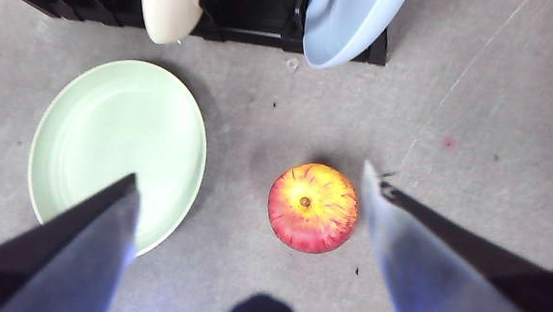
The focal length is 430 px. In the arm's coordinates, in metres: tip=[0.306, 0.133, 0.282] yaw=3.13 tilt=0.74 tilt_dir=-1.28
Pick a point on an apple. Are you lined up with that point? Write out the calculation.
Apple: pixel (314, 208)
Spot straight below the gripper: (324, 224)
Error right in the picture ≈ -0.008 m
Error up in the picture ≈ 0.012 m
Picture right, in the arm's axes = (cos(yaw), sin(yaw)) = (cos(3.13), sin(3.13)) = (-1.000, 0.012)
Picture up, in the arm's axes = (-sin(yaw), cos(yaw)) = (-0.012, -1.000)
Move = error right * picture right + error up * picture up = -0.008 * (-1.000, 0.012) + 0.012 * (-0.012, -1.000) = (0.008, -0.012) m
New position = tip + move = (0.306, 0.133) + (0.008, -0.012) = (0.314, 0.121) m
Length of the move = sqrt(0.008^2 + (-0.012)^2) = 0.014 m
Lined up (within 0.02 m)? 0.014 < 0.02, so yes
